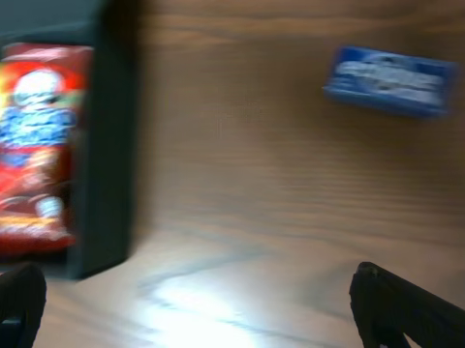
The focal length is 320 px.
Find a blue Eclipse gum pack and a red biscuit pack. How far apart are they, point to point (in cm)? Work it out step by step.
Blue Eclipse gum pack: at (398, 83), depth ≈ 22.2 cm
Red biscuit pack: at (23, 203), depth ≈ 20.9 cm
Offset across the image ≈ 27.3 cm
Depth offset = 22.2 − 20.9 = 1.3 cm
Total distance = √(offset across the image² + depth offset²) = √(27.3² + 1.3²) = 27.3 cm
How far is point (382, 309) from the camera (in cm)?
8.2
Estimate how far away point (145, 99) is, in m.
0.29
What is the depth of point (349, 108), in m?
0.25
